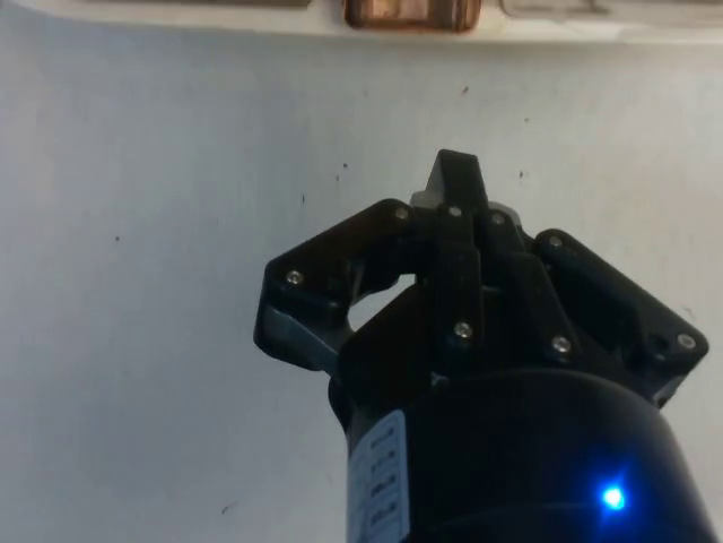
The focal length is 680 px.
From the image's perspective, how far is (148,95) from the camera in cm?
38.6

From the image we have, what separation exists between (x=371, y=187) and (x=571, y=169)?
0.386ft

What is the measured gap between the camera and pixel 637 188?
41.1cm

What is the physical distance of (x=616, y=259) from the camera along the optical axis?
17.01 inches

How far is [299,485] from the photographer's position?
0.518 meters

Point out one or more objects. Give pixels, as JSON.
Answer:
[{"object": "shiny copper bar", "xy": [412, 15]}]

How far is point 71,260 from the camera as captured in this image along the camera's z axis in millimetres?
432

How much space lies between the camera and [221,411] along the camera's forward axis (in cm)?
48.6

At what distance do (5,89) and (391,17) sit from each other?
0.217 metres

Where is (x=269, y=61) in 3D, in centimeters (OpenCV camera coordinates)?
(-5.2, -12.1, 37.8)

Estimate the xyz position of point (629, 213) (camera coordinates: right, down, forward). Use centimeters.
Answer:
(16.1, -4.2, 41.8)

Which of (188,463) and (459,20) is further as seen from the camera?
(188,463)

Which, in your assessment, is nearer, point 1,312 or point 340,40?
point 340,40

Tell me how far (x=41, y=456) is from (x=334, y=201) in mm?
293

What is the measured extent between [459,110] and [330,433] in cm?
24.4

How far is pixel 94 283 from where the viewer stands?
439 mm

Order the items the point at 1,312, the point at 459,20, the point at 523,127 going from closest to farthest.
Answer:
1. the point at 459,20
2. the point at 523,127
3. the point at 1,312

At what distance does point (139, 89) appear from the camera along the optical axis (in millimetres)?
385
